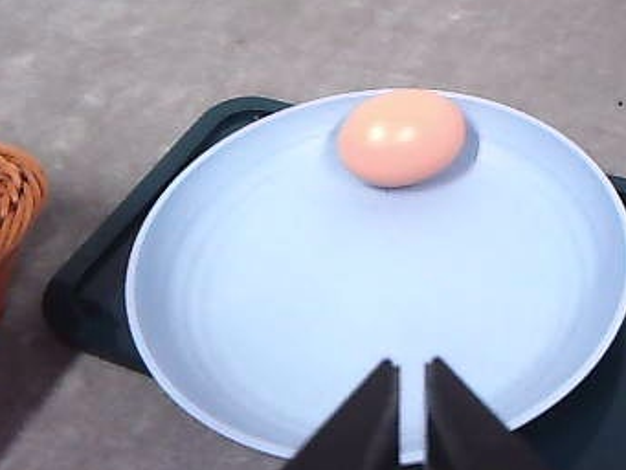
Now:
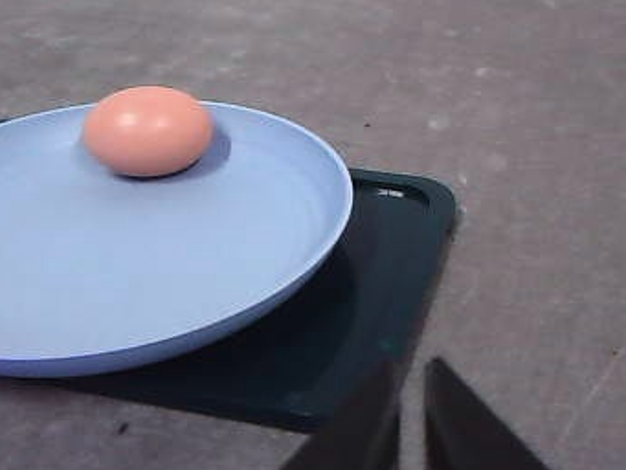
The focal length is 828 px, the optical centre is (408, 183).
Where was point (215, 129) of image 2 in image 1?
[466, 129]
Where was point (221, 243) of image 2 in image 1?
[485, 277]
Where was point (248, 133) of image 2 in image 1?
[502, 133]
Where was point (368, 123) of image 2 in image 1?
[621, 101]
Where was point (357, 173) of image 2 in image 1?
[619, 185]
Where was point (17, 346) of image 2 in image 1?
[303, 403]
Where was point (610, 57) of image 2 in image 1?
out of view
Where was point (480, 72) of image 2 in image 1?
out of view
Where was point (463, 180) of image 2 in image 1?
out of view
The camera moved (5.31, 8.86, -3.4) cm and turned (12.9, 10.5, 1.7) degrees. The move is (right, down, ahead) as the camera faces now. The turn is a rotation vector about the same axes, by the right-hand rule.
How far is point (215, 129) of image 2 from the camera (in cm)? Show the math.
Same point in image 1: (466, 129)
Lens distortion: small
Corrected for the turn = (466, 129) rotated by (-12.9, -10.5, -1.7) degrees = (314, 318)
Shift in y = 318 − 129 = 189 px
Pixels from centre = 318 − 183 = 135 px
Depth = (focal length × move down − pixels from centre × move ahead) / shift = (828 × 8.86 − 135 × (-3.4)) / 189 = (7336.08 − (-459)) / 189 = 7795.08 / 189 = 41.2 cm
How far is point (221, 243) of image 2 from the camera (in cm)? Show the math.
Same point in image 1: (485, 277)
Lens distortion: small
Corrected for the turn = (485, 277) rotated by (-12.9, -10.5, -1.7) degrees = (338, 474)
Shift in y = 474 − 243 = 231 px
Pixels from centre = 474 − 183 = 291 px
Depth = (focal length × move down − pixels from centre × move ahead) / shift = (828 × 8.86 − 291 × (-3.4)) / 231 = (7336.08 − (-989.4)) / 231 = 8325.48 / 231 = 36.0 cm
